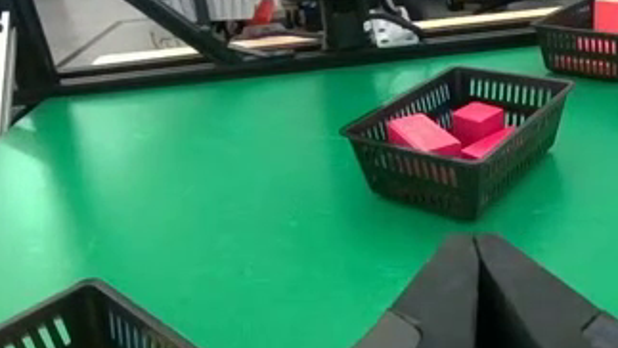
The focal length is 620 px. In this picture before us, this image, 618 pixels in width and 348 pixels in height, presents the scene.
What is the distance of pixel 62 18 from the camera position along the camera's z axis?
4515 mm

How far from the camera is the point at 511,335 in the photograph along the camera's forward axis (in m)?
0.075

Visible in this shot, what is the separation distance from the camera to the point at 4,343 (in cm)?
29.0

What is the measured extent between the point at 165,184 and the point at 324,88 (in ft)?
0.732

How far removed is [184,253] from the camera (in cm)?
41.7

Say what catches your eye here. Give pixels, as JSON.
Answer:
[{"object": "black basket", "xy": [462, 132]}]

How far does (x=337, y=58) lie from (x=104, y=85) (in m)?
0.272

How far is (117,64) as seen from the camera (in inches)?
31.60

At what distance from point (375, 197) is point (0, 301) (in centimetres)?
23.9

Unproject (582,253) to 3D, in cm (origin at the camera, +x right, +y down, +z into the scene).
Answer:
(16.1, 4.7, 34.5)

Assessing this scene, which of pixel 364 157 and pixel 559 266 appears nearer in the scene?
pixel 559 266

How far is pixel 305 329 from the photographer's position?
1.089 ft

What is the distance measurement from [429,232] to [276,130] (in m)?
0.230

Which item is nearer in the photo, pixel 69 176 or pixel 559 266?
pixel 559 266

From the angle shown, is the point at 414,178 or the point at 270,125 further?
the point at 270,125

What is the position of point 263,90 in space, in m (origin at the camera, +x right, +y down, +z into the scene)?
(-0.047, -0.091, 0.688)

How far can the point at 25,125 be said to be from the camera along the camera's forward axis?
69.5cm

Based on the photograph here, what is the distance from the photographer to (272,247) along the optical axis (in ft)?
1.336
